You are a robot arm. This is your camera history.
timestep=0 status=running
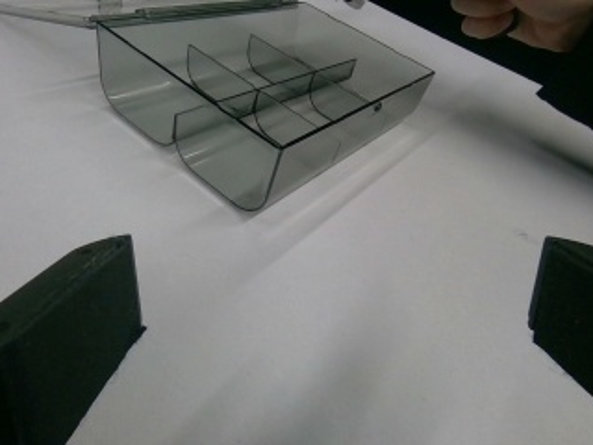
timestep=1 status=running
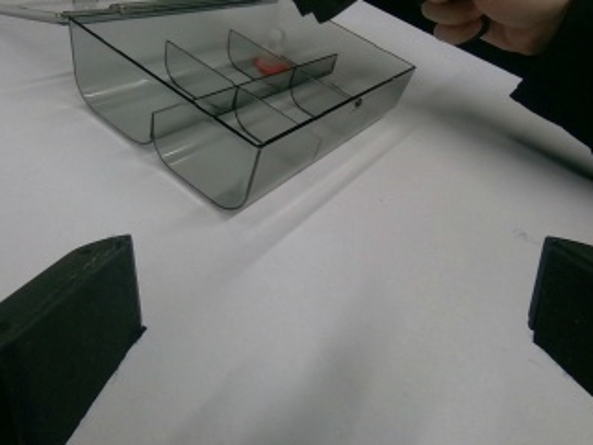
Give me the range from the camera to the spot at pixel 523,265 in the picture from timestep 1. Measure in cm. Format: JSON {"answer_cm": 23.5}
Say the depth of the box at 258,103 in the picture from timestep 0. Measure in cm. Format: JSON {"answer_cm": 24.0}
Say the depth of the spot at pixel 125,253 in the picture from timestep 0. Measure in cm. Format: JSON {"answer_cm": 7.9}
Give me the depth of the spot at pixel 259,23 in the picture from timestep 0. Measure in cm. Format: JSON {"answer_cm": 29.2}
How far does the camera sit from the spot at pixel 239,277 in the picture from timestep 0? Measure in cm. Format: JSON {"answer_cm": 17.1}
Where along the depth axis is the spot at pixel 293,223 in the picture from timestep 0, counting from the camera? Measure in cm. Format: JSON {"answer_cm": 20.3}
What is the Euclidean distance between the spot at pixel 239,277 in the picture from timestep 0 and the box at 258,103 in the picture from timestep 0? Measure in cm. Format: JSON {"answer_cm": 11.7}
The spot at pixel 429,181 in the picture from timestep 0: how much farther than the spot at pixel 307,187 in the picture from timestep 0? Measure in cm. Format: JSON {"answer_cm": 4.2}
